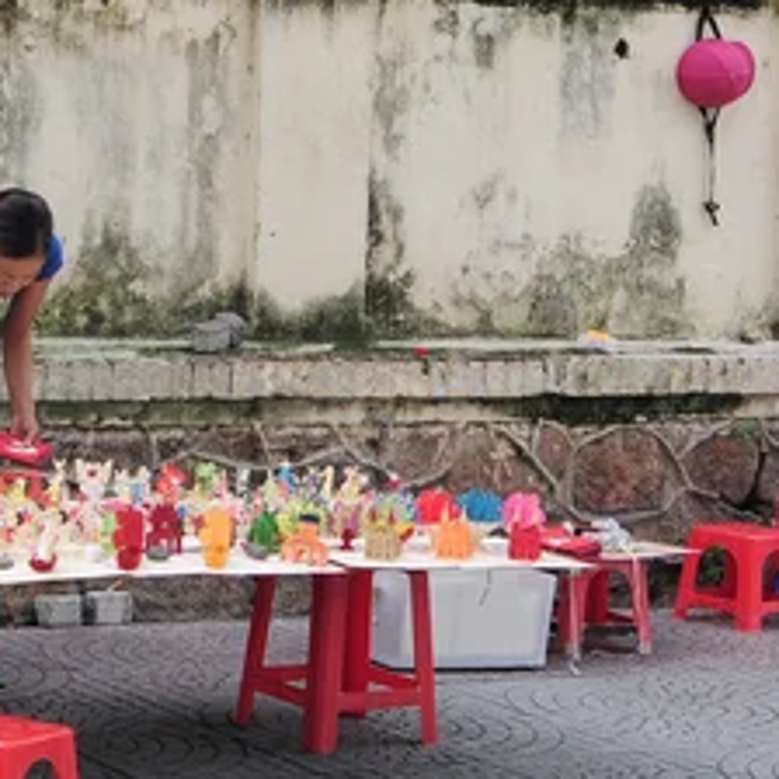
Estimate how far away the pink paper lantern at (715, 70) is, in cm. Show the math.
Edges: (675, 73), (756, 73)
Actual span ≈ 33.2 cm
Span in pixels = 756 − 675 = 81 px
Focal length ≈ 2850 px
Depth = focal length × actual span / span in pixels = 2850 × 33.2 / 81 = 1168.1 cm
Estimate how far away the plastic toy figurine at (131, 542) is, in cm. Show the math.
Edges: (128, 503), (129, 572)
Actual span ≈ 19.0 cm
Span in pixels = √((129 − 128)² + (572 − 503)²) = 69 px
Depth = focal length × actual span / span in pixels = 2850 × 19.0 / 69 = 784.8 cm
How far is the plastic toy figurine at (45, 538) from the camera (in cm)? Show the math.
Edges: (55, 512), (39, 572)
Actual span ≈ 16.8 cm
Span in pixels = √((55 − 39)² + (572 − 512)²) = 62 px
Depth = focal length × actual span / span in pixels = 2850 × 16.8 / 62 = 772.3 cm
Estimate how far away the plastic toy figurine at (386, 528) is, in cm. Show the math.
Edges: (383, 496), (383, 560)
Actual span ≈ 18.4 cm
Span in pixels = 560 − 496 = 64 px
Depth = focal length × actual span / span in pixels = 2850 × 18.4 / 64 = 819.4 cm
